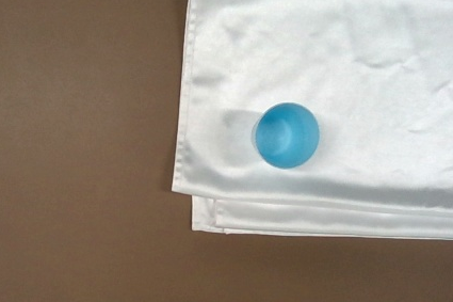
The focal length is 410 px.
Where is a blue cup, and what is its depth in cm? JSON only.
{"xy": [286, 132], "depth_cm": 48.1}
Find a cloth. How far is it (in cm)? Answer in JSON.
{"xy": [385, 45], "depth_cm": 53.8}
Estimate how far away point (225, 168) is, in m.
0.56
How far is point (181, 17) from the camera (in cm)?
54.5
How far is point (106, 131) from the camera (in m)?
0.57
